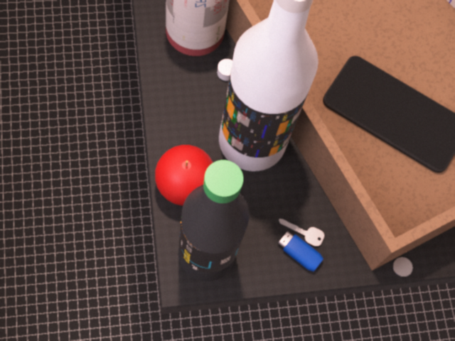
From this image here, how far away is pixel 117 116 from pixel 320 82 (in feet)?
2.930

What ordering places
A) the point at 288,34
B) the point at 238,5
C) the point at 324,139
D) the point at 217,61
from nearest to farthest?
the point at 288,34 → the point at 324,139 → the point at 238,5 → the point at 217,61

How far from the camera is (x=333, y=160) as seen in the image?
0.784m

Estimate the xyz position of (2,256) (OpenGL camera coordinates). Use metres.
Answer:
(-0.462, -0.177, -1.580)

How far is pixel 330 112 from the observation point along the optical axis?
34.59 inches

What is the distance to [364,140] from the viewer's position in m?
0.870

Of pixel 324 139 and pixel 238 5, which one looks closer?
pixel 324 139

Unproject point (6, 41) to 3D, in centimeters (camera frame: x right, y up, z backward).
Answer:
(-50.4, 29.4, -175.5)

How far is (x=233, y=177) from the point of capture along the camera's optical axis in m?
0.597

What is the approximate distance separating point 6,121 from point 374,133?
41.23 inches

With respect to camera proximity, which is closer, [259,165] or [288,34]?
[288,34]

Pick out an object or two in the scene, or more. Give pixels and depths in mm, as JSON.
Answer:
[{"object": "key", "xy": [308, 234], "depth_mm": 824}, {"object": "phone", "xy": [394, 113], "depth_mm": 876}]

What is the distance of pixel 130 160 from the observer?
167.8 cm

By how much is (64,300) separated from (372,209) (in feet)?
3.127

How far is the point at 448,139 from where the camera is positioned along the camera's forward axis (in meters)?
0.870

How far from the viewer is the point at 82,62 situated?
1.753 metres

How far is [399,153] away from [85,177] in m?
0.934

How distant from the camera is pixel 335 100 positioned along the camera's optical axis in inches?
34.47
